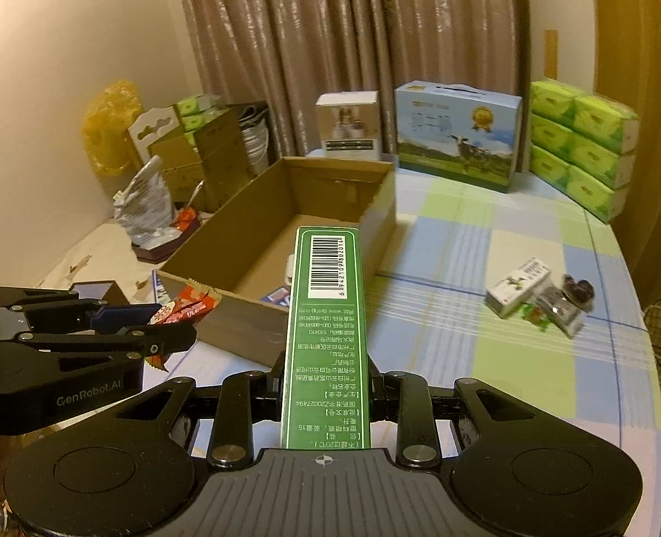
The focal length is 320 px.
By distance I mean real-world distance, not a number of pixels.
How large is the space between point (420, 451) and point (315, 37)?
180.0cm

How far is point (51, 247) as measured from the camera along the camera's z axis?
1177 mm

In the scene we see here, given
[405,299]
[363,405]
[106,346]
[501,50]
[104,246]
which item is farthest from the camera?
[104,246]

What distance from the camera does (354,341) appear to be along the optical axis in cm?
10.9

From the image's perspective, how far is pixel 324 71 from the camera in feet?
4.89

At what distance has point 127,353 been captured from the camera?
12.9cm

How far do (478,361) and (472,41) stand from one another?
4.812 feet

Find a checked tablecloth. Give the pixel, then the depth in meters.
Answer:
(520, 372), 0.340 meters

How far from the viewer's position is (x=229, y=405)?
0.08 metres

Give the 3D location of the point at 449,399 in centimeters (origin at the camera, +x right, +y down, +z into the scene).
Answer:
(3.5, 3.8, 8.5)

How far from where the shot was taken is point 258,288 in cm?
51.0

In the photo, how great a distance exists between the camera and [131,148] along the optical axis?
1.25m

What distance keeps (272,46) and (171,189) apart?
92.8 cm

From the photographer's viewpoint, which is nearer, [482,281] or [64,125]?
[482,281]

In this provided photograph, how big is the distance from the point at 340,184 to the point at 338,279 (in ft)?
1.54

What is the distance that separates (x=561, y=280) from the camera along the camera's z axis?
43.6cm

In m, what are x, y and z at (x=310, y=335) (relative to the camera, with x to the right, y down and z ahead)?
(-0.007, 0.023, 0.110)

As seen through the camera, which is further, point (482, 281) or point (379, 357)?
point (482, 281)
